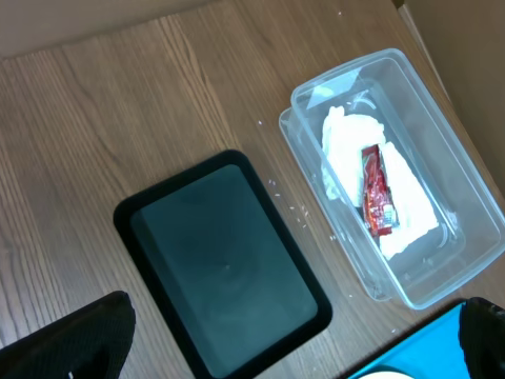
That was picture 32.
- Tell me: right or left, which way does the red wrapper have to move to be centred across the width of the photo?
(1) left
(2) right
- (1)
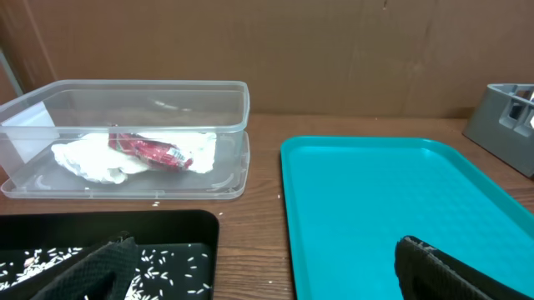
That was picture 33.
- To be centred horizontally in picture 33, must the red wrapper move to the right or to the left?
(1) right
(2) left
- (1)
